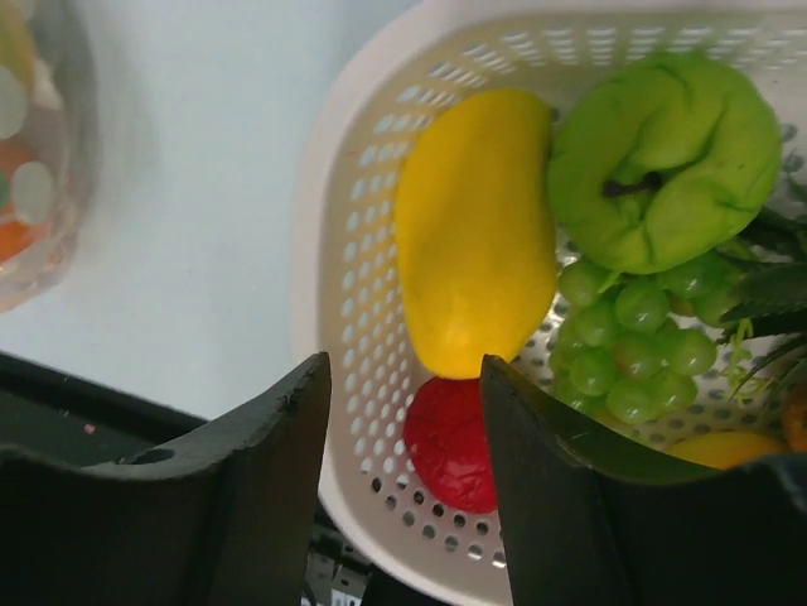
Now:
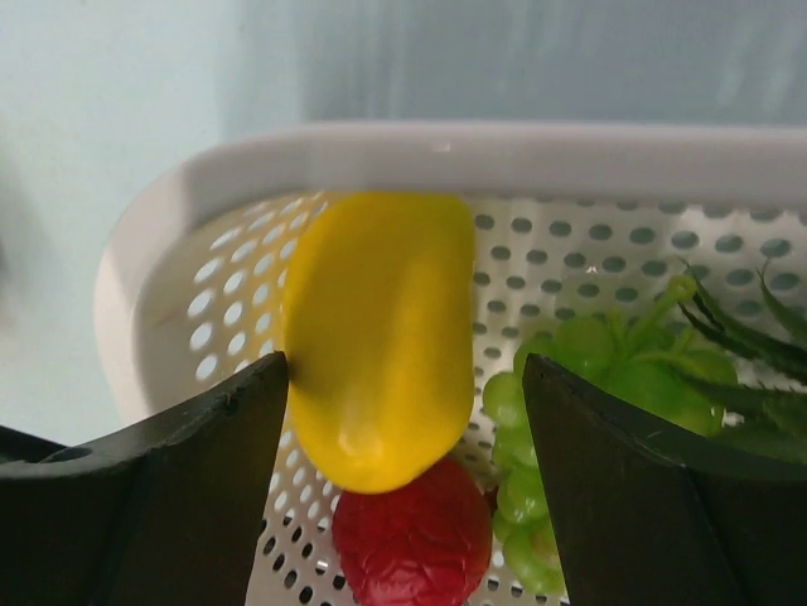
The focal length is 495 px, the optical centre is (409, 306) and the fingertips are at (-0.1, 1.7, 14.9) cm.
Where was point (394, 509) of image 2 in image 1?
[469, 397]
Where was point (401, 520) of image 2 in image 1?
[475, 406]
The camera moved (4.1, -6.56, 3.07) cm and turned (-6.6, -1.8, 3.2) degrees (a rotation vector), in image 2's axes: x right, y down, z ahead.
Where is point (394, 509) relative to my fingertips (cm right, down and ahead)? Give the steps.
In image 1: (469, 397)
Lens distortion: small
With the camera's turn undone = (469, 397) rotated by (6.6, 1.8, -3.2) degrees = (487, 335)
Shift in y = 335 - 509 = -174 px
Pixels from centre = 335 - 306 = 29 px
Depth = (focal length · move down - pixels from centre · move ahead) / shift = (495 · (-6.56) - 29 · 3.07) / (-174) = (-3247.2 - 89.03) / (-174) = -3336.23 / (-174) = 19.2 cm
Right of the camera = (x - centre x) · depth / focal length = (394 - 409) · 19.2 / 495 = -0.6 cm
Down from the camera = (y - centre y) · depth / focal length = (509 - 306) · 19.2 / 495 = 7.9 cm
Offset = (right, down, depth) - fingertips = (-0.6, 7.9, 19.2) - (-0.1, 1.7, 14.9) = (-0.5, 6.2, 4.3) cm
Between the fingers? no
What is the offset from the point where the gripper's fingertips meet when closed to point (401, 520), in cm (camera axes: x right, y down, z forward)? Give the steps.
In image 1: (475, 406)
Lens distortion: small
With the camera's turn undone = (475, 406) rotated by (6.6, 1.8, -3.2) degrees = (494, 344)
Shift in y = 344 - 520 = -176 px
Pixels from centre = 344 - 306 = 38 px
Depth = (focal length · move down - pixels from centre · move ahead) / shift = (495 · (-6.56) - 38 · 3.07) / (-176) = (-3247.2 - 116.66) / (-176) = -3363.86 / (-176) = 19.1 cm
Right of the camera = (x - centre x) · depth / focal length = (401 - 409) · 19.1 / 495 = -0.3 cm
Down from the camera = (y - centre y) · depth / focal length = (520 - 306) · 19.1 / 495 = 8.3 cm
Offset = (right, down, depth) - fingertips = (-0.3, 8.3, 19.1) - (-0.1, 1.7, 14.9) = (-0.2, 6.6, 4.2) cm
Between the fingers? no
